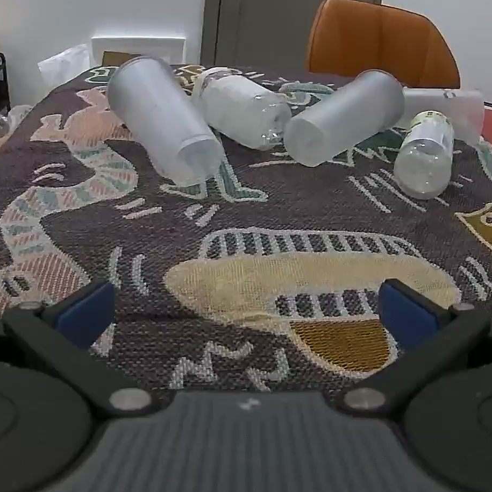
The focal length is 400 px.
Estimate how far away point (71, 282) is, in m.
0.236
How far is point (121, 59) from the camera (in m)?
1.714
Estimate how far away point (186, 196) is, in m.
0.342
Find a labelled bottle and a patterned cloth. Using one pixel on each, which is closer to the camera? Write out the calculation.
Labelled bottle: at (254, 115), depth ≈ 40.5 cm
Patterned cloth: at (248, 278), depth ≈ 26.8 cm
Depths: 26.8 < 40.5
Closer to the camera: patterned cloth
